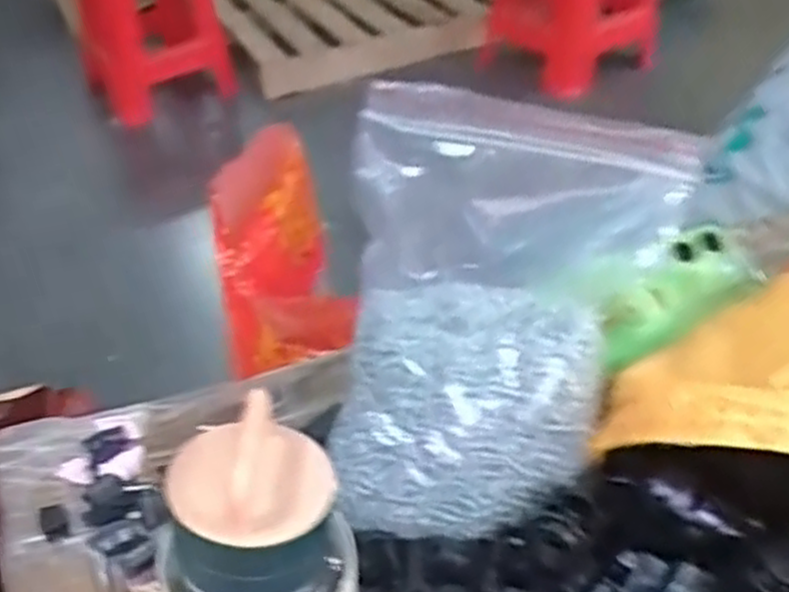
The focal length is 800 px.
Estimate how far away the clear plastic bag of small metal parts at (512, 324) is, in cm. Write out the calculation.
Edge pixels: (474, 92), (474, 537)
Real size ≈ 20.2 cm
Size in pixels = 537 - 92 = 445 px
Distance from the camera = focal length · real size / size in pixels = 800 · 20.2 / 445 = 36.3 cm
